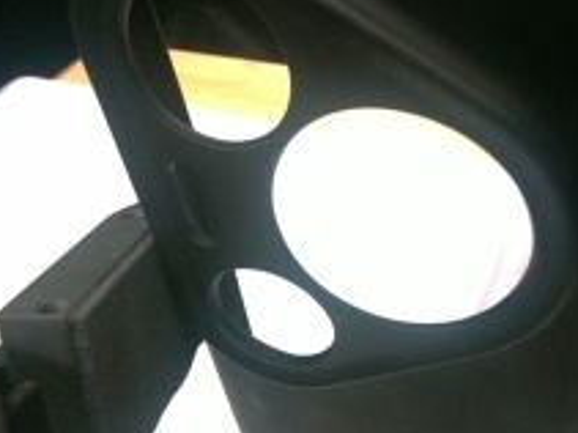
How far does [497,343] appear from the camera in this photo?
7.5cm

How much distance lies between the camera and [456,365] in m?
0.079

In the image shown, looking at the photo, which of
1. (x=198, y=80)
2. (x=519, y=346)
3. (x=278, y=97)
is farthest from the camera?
(x=198, y=80)

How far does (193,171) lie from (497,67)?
0.041 meters

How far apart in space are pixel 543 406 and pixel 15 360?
0.226 feet

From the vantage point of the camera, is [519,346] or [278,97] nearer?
[519,346]

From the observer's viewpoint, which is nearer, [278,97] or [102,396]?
[102,396]

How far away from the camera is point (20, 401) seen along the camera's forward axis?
0.075 meters

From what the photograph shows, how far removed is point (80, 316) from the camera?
0.075 metres

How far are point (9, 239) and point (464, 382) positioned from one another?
463 mm

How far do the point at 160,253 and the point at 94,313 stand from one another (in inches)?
0.60

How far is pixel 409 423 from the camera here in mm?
87

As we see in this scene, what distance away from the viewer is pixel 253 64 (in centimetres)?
60.9

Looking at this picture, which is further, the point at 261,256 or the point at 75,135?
the point at 75,135

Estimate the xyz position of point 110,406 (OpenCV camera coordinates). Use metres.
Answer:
(-0.023, 0.025, 0.080)

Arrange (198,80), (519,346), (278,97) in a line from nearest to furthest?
(519,346), (278,97), (198,80)

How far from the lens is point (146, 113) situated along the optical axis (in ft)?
0.256

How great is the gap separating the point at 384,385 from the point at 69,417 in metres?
0.041

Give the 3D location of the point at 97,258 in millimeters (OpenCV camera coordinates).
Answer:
(-26, 6, 86)

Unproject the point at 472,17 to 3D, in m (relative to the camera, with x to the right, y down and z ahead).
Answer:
(0.018, -0.020, 0.057)

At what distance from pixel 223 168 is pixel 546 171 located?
4.0 centimetres

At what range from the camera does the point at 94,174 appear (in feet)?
1.677

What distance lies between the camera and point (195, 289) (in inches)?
3.57
